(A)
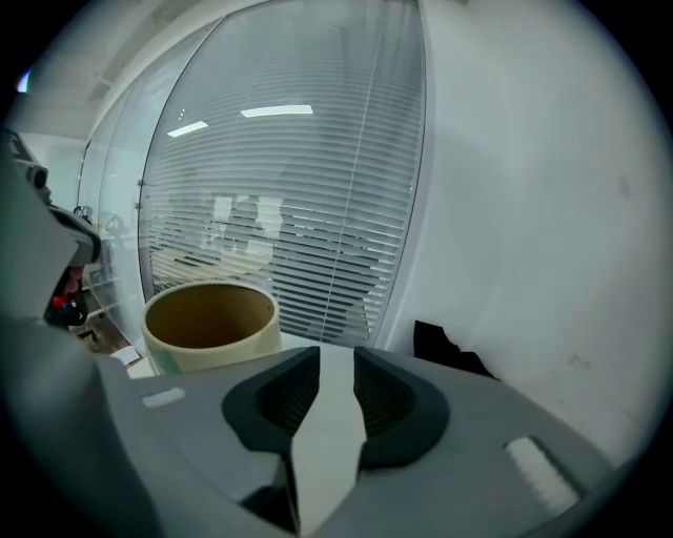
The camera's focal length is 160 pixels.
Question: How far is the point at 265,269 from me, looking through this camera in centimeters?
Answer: Around 45.1 centimeters.

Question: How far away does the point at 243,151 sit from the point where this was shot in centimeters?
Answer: Around 37.5 centimeters.

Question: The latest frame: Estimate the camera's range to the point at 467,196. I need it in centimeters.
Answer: Around 32.4 centimeters.

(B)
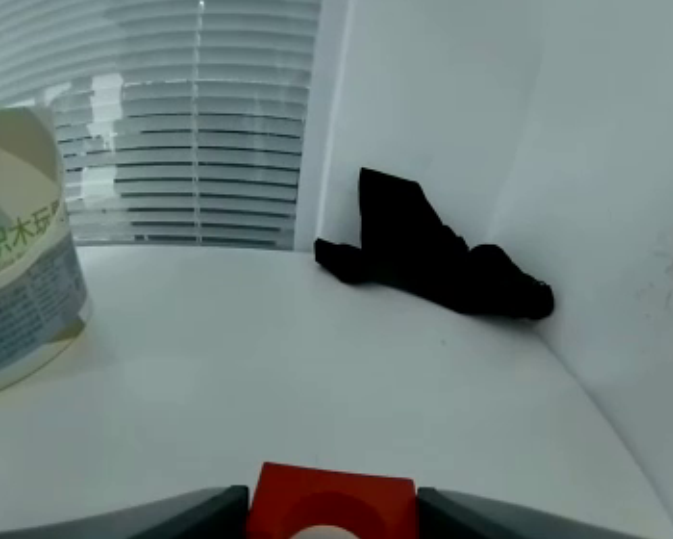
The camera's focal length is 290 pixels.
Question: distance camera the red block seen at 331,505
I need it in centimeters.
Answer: Around 7.7 centimeters.

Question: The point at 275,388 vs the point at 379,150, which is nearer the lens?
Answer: The point at 275,388.

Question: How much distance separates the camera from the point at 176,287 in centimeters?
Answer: Around 30.3 centimeters.

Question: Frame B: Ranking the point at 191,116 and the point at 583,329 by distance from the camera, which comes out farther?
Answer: The point at 191,116.

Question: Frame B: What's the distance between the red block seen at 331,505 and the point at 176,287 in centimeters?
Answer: Around 29.4 centimeters.

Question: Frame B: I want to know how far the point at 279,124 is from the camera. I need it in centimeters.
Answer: Around 41.4 centimeters.

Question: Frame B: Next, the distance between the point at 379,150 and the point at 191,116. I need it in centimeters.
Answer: Around 27.0 centimeters.

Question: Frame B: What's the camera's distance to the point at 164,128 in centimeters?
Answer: Around 39.0 centimeters.

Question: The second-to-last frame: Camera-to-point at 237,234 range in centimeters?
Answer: Around 43.3 centimeters.

